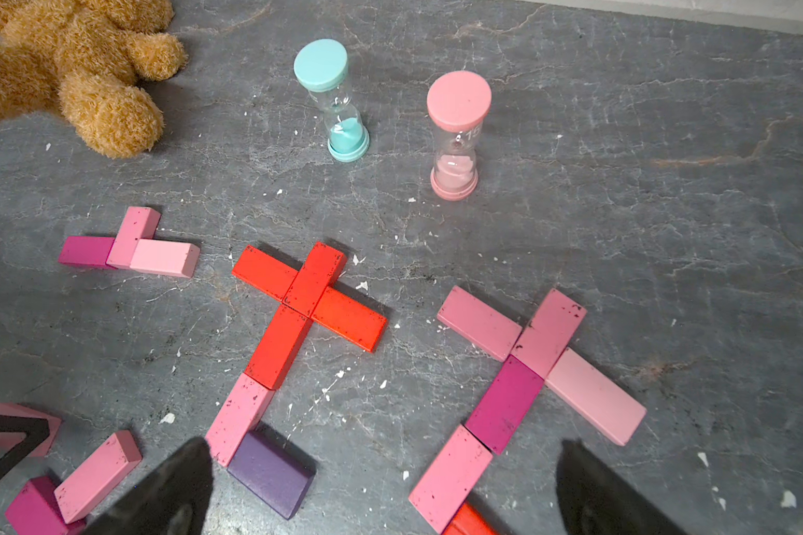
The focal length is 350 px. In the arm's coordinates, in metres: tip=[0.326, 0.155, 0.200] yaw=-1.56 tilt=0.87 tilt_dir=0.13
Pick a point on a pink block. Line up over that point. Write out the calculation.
Pink block: at (578, 382)
Where the gripper would land: (424, 429)
Error right in the image ~ 0.111 m
Error up in the image ~ 0.031 m
Image right, in the arm's axes = (cos(yaw), sin(yaw)) = (cos(-1.56), sin(-1.56)) = (0.011, -1.000)
Image up, in the arm's axes = (-sin(yaw), cos(yaw)) = (1.000, 0.011)
Move = error right * image right + error up * image up = 0.111 * (0.011, -1.000) + 0.031 * (1.000, 0.011) = (0.032, -0.111) m
Goal = tip + move = (0.326, 0.155) + (0.032, -0.111) = (0.358, 0.044) m
Distance to move = sqrt(0.032**2 + (-0.111)**2) = 0.116 m
Already lined up (within 0.02 m)? 0.116 >= 0.02, so no
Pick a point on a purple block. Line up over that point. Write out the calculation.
Purple block: at (505, 404)
Where the gripper would land: (424, 429)
Error right in the image ~ 0.059 m
Error up in the image ~ 0.016 m
Image right, in the arm's axes = (cos(yaw), sin(yaw)) = (cos(-1.56), sin(-1.56)) = (0.011, -1.000)
Image up, in the arm's axes = (-sin(yaw), cos(yaw)) = (1.000, 0.011)
Move = error right * image right + error up * image up = 0.059 * (0.011, -1.000) + 0.016 * (1.000, 0.011) = (0.017, -0.059) m
Goal = tip + move = (0.326, 0.155) + (0.017, -0.059) = (0.343, 0.096) m
Distance to move = sqrt(0.017**2 + (-0.059)**2) = 0.061 m
Already lined up (within 0.02 m)? 0.061 >= 0.02, so no
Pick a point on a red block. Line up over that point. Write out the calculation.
Red block: at (284, 337)
Where the gripper would land: (424, 429)
Error right in the image ~ -0.113 m
Error up in the image ~ 0.064 m
Image right, in the arm's axes = (cos(yaw), sin(yaw)) = (cos(-1.56), sin(-1.56)) = (0.011, -1.000)
Image up, in the arm's axes = (-sin(yaw), cos(yaw)) = (1.000, 0.011)
Move = error right * image right + error up * image up = -0.113 * (0.011, -1.000) + 0.064 * (1.000, 0.011) = (0.063, 0.114) m
Goal = tip + move = (0.326, 0.155) + (0.063, 0.114) = (0.389, 0.269) m
Distance to move = sqrt(0.063**2 + 0.114**2) = 0.130 m
Already lined up (within 0.02 m)? 0.130 >= 0.02, so no
